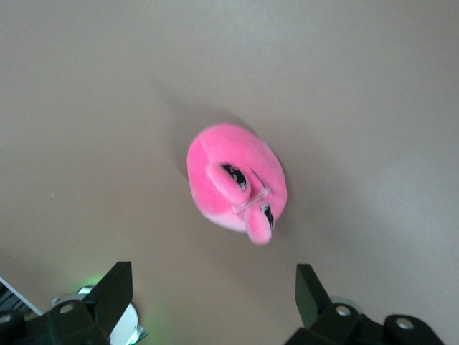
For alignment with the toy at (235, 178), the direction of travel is right.
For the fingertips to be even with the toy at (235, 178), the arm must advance 18.0 cm.
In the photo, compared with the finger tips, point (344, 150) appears higher.
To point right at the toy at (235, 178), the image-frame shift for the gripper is up.
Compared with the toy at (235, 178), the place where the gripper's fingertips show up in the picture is lower.
